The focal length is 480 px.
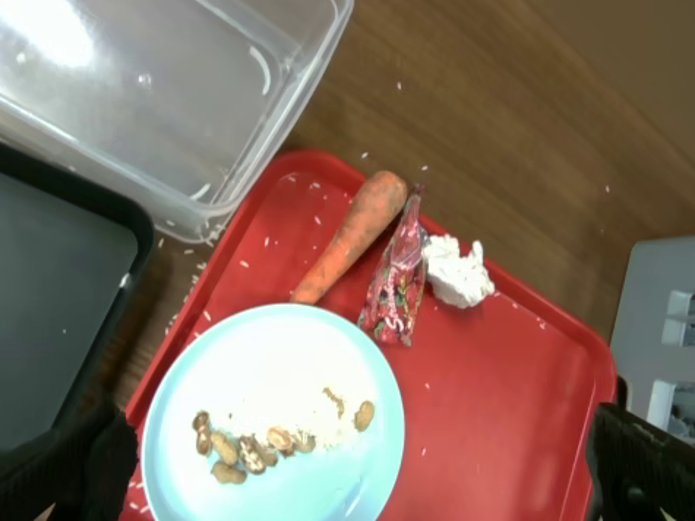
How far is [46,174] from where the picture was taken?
0.962 feet

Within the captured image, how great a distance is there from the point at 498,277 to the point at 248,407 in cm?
24.8

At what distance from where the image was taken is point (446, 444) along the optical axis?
400mm

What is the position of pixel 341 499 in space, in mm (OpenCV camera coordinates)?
(-4, 179, 353)

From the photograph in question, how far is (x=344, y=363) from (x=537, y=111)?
0.348 meters

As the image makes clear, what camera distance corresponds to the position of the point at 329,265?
35.5 centimetres

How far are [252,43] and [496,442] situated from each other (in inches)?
15.72

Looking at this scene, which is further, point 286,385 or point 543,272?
point 543,272

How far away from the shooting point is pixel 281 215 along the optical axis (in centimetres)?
37.0

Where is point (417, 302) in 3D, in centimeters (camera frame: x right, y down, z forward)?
(6.0, 3.5, 40.2)

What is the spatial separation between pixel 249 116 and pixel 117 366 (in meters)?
0.204

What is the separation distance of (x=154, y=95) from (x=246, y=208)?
0.104 metres

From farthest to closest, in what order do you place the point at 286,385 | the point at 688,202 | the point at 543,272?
the point at 688,202, the point at 543,272, the point at 286,385

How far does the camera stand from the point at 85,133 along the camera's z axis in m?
0.324

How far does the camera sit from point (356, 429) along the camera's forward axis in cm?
36.5

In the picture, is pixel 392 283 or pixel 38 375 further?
pixel 392 283

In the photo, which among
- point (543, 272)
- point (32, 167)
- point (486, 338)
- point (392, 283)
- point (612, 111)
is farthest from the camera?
point (612, 111)

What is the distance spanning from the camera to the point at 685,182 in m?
0.598

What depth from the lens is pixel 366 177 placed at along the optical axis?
39.2cm

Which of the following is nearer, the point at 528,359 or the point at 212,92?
the point at 212,92

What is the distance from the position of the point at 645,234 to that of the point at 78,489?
0.622 metres

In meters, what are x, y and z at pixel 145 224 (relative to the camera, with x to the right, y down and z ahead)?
(-0.128, -0.023, 0.305)

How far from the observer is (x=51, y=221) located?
30.7 cm
